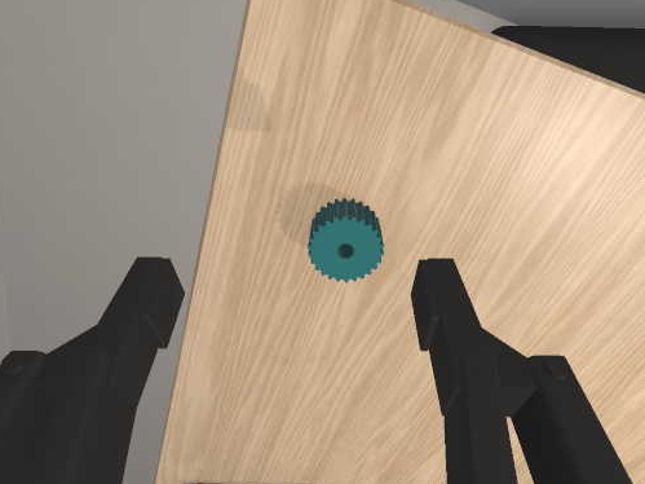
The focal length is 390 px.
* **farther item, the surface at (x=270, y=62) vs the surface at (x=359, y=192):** the surface at (x=359, y=192)
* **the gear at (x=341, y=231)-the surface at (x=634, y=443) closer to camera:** the gear at (x=341, y=231)
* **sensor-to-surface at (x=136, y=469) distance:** 1.531 m
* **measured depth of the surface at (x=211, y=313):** 0.215 m
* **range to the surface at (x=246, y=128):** 0.164 m
